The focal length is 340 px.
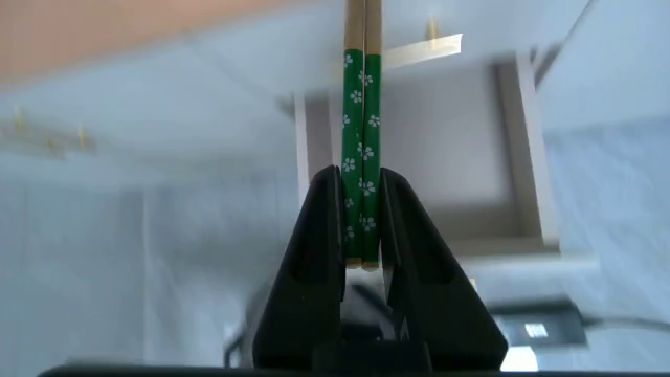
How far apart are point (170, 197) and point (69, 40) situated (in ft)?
3.18

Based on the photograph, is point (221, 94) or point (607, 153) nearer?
point (221, 94)

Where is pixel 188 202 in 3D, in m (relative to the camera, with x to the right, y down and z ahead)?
(-0.520, 0.054, 1.229)

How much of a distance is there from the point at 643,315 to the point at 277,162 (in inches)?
38.09

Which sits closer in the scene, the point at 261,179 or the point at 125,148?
the point at 125,148

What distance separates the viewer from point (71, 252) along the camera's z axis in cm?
103.1

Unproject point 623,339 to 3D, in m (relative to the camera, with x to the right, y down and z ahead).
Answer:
(0.689, 0.362, 0.808)

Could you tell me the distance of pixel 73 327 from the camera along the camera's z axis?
1.02 metres

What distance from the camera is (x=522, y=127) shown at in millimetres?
495

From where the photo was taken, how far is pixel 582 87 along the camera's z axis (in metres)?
0.62

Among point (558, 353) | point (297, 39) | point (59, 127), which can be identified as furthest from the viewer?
point (558, 353)

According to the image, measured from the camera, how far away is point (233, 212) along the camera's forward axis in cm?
116.8

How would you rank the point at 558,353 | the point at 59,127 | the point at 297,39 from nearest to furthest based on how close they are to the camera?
1. the point at 297,39
2. the point at 59,127
3. the point at 558,353

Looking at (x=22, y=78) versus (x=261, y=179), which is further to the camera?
(x=261, y=179)

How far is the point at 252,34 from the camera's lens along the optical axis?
36.2 centimetres

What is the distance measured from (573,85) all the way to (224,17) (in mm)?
600

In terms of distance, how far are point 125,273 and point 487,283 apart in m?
1.18

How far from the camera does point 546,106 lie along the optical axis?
706mm

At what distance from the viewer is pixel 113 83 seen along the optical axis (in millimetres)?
438

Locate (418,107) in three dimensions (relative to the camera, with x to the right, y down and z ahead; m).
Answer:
(0.163, -0.154, 0.658)

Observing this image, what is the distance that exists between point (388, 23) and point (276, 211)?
2.703 ft

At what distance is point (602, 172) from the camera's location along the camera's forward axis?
0.88 m

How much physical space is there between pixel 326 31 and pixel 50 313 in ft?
3.73
